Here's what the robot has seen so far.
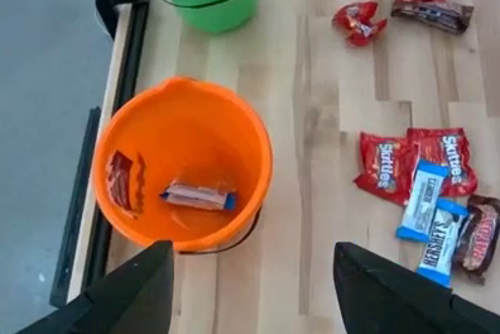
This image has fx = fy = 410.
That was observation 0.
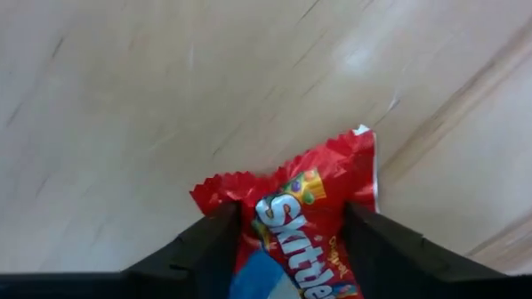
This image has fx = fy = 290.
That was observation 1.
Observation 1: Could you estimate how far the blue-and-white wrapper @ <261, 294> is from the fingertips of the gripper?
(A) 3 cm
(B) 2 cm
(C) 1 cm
A

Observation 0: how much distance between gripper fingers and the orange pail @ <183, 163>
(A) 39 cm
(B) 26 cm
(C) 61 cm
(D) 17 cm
A

